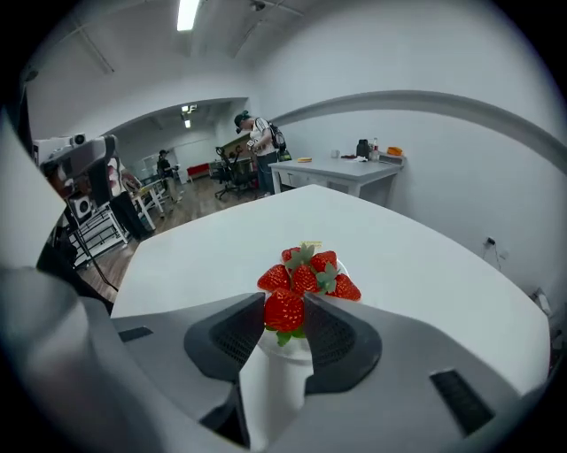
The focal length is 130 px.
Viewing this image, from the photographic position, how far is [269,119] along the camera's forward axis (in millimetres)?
2328

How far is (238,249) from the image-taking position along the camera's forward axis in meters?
0.252

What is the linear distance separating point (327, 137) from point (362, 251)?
2.022 meters

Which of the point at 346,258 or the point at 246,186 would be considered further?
the point at 246,186

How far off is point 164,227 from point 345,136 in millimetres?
3145

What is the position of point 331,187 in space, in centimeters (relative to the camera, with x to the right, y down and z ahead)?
(74.2, -61.0, 198.1)

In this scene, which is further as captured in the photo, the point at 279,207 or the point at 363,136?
the point at 363,136

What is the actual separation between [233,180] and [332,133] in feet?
6.110

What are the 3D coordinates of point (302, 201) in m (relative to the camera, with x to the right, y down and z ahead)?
(0.056, -0.075, 0.400)

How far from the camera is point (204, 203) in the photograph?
2.521 m

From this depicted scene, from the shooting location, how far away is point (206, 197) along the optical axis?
2827 millimetres

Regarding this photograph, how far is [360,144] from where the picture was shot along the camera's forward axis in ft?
3.779

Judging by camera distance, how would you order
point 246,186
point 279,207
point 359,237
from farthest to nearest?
point 246,186, point 279,207, point 359,237

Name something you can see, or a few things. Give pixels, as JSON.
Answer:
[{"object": "plate", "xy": [288, 348]}]

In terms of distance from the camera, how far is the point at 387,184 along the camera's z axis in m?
1.247

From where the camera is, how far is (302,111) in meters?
1.747

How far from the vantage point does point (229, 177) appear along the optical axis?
8.215 feet

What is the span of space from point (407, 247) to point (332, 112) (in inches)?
79.19
